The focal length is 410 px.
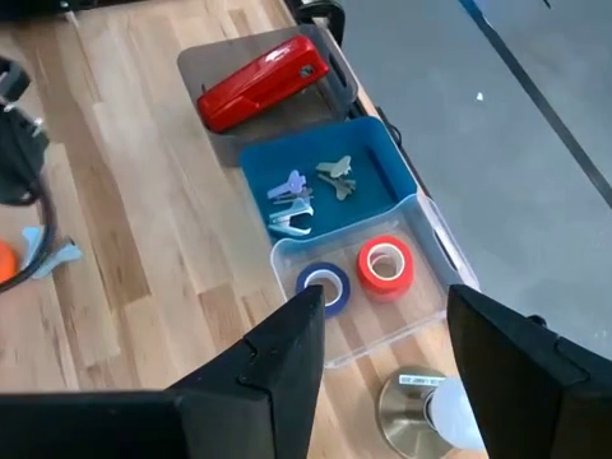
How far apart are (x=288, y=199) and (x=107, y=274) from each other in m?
0.221

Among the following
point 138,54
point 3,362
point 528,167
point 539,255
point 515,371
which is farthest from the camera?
point 528,167

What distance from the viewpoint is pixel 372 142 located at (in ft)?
1.777

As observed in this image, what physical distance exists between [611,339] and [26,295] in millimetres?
1710

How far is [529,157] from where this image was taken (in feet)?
5.510

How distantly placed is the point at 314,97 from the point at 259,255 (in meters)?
0.254

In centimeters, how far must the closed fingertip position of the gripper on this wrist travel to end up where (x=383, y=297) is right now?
37.5

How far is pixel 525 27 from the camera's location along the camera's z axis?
2026mm

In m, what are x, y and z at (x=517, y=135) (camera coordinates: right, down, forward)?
(0.935, -0.416, 1.722)

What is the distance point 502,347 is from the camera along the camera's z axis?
2.79 inches

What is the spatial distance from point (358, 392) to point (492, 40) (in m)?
2.083

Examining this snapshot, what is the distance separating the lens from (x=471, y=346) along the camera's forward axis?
86mm

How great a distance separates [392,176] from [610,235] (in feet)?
5.050

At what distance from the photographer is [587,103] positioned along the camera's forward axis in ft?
6.043

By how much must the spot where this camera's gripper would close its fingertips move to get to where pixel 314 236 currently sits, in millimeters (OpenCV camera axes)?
(-12, -11, 360)

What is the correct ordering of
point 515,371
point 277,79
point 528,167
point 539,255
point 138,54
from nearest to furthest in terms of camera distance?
point 515,371 → point 277,79 → point 138,54 → point 539,255 → point 528,167

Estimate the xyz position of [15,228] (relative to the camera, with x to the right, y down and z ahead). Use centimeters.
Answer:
(-32.3, -0.1, 50.0)

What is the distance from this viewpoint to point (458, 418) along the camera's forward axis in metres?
0.324

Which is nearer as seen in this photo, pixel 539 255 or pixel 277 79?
pixel 277 79

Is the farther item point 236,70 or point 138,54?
point 138,54

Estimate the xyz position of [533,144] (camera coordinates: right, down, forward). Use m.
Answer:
(1.007, -0.376, 1.711)

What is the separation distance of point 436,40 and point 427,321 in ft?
6.016

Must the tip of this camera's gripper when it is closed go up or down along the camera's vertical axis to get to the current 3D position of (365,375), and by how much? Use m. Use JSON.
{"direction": "down", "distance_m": 0.146}

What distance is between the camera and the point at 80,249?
1.624ft

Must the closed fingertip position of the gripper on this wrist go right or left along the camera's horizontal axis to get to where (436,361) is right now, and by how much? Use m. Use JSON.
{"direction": "right", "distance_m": 0.130}

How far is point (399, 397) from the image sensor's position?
44.0 cm

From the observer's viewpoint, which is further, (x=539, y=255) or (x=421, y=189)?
(x=539, y=255)
